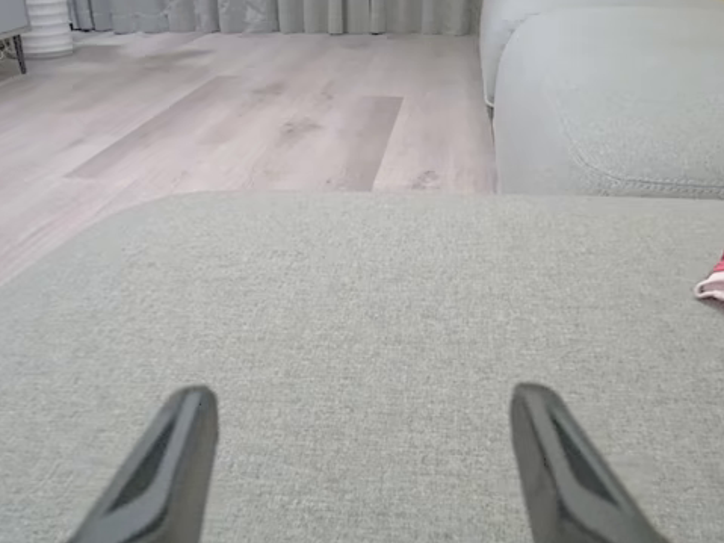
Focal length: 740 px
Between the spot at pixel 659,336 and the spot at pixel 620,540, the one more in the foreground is the spot at pixel 620,540.
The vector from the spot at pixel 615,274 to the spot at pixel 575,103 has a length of 56.2 cm.
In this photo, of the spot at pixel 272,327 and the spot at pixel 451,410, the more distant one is the spot at pixel 272,327.
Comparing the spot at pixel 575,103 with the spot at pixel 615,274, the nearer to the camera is the spot at pixel 615,274.
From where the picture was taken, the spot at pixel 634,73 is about 91.0 cm away.
